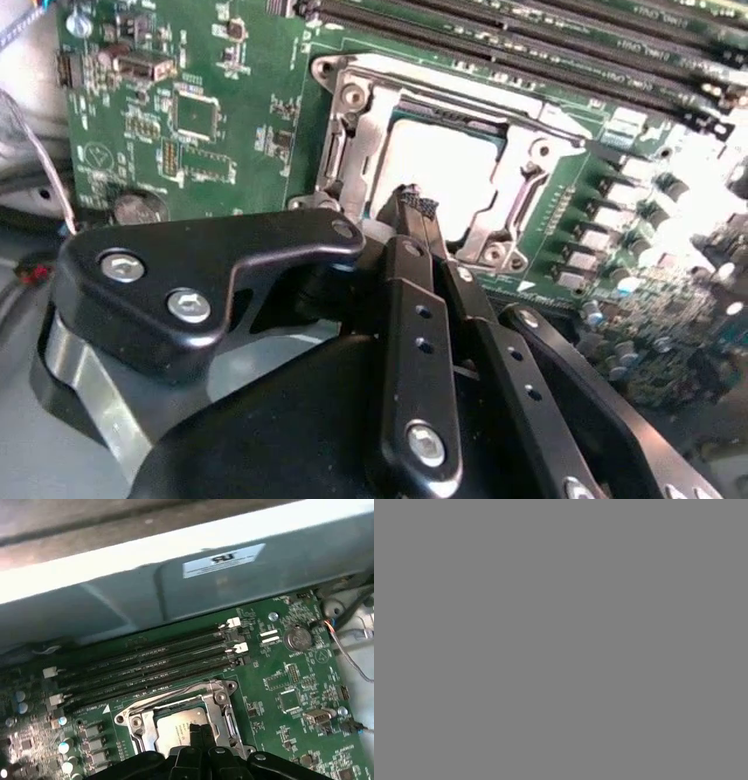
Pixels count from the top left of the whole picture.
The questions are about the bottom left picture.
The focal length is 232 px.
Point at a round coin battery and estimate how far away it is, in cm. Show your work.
Location: (296, 639)
Edges: (285, 645), (309, 632)
Apparent span = √((309 − 285)² + (645 − 632)²) = 27 px
Actual span ≈ 2.3 cm
Distance = focal length × actual span / apparent span = 232 × 2.3 / 27 = 19.8 cm
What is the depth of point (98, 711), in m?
0.18
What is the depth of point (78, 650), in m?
0.19
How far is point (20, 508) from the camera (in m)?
0.04
